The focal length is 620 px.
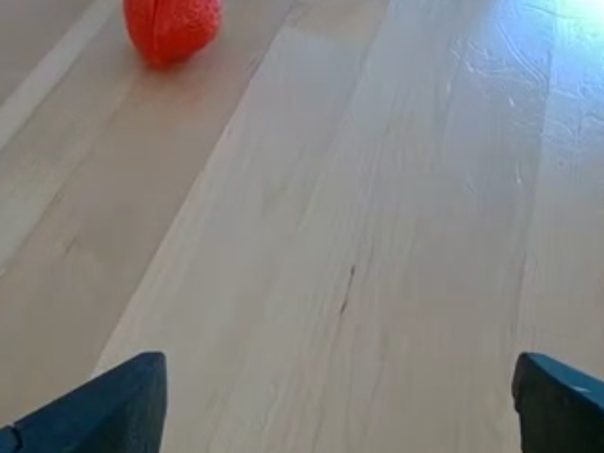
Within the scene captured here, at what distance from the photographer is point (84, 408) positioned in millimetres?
78

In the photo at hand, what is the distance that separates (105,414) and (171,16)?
0.234 m

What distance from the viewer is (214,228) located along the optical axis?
0.245 meters

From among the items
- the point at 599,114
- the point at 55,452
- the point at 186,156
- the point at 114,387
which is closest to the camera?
the point at 55,452

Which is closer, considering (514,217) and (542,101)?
(514,217)

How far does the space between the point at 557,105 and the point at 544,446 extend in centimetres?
27.6

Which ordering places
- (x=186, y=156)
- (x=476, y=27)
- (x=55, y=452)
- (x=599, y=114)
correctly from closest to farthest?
(x=55, y=452), (x=186, y=156), (x=599, y=114), (x=476, y=27)

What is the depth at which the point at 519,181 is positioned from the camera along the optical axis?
0.290 metres

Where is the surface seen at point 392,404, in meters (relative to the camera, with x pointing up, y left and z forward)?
(-0.063, -0.032, 0.212)

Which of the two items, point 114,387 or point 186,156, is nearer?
point 114,387

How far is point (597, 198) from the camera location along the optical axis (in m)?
0.291

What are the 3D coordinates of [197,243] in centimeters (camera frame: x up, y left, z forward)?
(-0.7, 4.1, 23.9)

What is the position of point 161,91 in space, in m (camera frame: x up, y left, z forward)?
(0.062, 0.066, 0.287)

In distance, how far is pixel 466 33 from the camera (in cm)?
35.6

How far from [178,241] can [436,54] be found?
0.606 feet

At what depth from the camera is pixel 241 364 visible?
0.692 feet

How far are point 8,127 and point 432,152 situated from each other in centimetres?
18.9

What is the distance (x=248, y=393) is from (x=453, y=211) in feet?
0.410

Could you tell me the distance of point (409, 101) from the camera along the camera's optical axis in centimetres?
31.3

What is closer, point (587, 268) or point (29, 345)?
point (29, 345)

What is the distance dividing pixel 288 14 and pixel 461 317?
0.633ft

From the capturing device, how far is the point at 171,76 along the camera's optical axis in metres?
0.295

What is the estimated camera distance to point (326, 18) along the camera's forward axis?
34.5 cm
